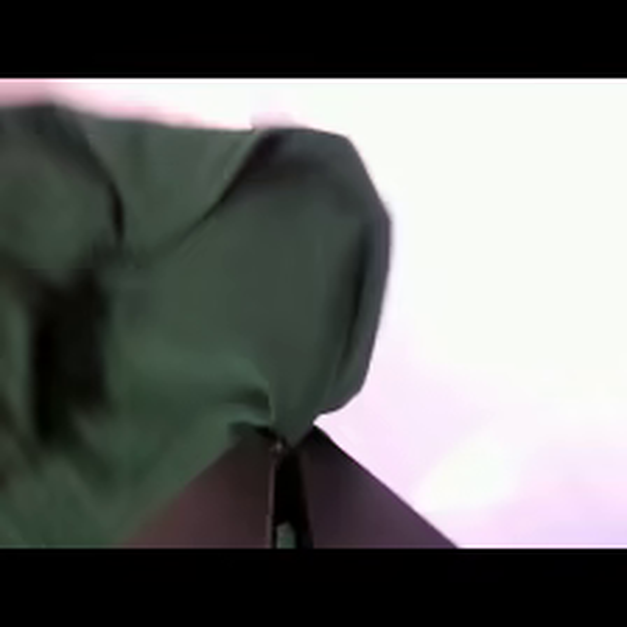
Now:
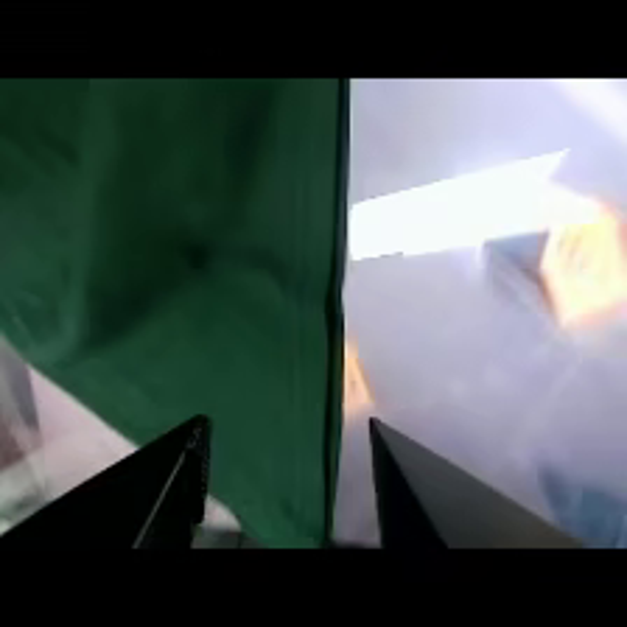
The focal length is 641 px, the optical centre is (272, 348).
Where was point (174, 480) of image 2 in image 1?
on the gripper
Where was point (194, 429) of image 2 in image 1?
on the gripper
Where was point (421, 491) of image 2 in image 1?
on the gripper
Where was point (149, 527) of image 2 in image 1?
on the gripper
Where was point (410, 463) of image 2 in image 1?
on the gripper
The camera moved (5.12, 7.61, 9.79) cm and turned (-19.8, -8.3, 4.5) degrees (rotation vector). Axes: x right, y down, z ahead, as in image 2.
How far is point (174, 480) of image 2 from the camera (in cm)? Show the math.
In image 1: it moves with the camera, so can't triangulate
Depth ≈ 13.1 cm
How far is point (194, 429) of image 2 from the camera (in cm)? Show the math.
In image 1: it moves with the camera, so can't triangulate
Depth ≈ 15.2 cm
